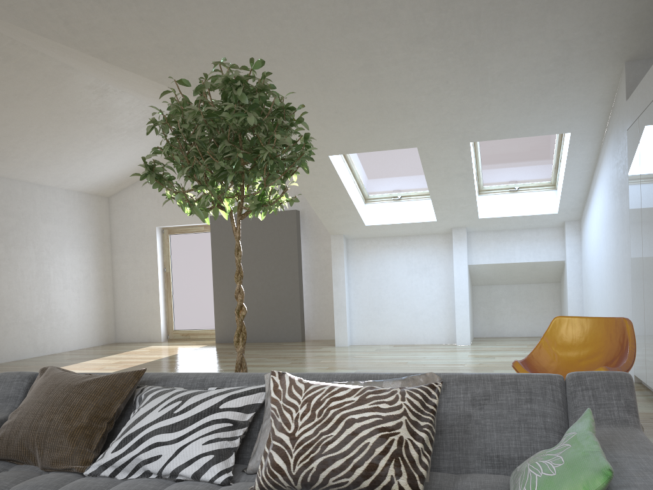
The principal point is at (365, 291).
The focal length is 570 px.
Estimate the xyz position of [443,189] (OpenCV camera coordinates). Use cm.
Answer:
(100, -131, 724)

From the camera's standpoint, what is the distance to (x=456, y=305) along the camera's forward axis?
8.28 metres

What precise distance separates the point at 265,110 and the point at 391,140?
3.82 metres

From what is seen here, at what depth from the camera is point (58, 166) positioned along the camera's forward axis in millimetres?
8848

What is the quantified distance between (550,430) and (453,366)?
4.61m

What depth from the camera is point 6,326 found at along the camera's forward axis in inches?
333

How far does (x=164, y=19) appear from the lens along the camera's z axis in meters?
4.80

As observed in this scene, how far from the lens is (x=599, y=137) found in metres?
6.05

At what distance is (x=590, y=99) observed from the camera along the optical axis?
5.50m

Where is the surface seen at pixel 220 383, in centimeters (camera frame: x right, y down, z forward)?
(-55, 34, 214)

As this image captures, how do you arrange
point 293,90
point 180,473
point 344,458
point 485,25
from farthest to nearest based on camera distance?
point 293,90 > point 485,25 > point 180,473 > point 344,458

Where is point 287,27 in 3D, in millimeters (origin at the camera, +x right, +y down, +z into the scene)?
(-663, -2250, 4823)

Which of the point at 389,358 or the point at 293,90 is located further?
the point at 389,358

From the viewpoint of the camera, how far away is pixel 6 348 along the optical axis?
845cm

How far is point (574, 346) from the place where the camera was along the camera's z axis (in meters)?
3.77

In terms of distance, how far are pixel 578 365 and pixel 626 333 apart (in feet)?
1.22

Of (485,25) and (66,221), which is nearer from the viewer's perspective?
(485,25)

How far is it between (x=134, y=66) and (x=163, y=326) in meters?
6.21

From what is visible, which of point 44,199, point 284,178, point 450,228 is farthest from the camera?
point 44,199

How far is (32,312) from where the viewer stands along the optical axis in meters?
8.95

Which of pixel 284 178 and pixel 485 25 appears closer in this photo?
pixel 284 178

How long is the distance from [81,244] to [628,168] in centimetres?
891

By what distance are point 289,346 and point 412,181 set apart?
3.24m
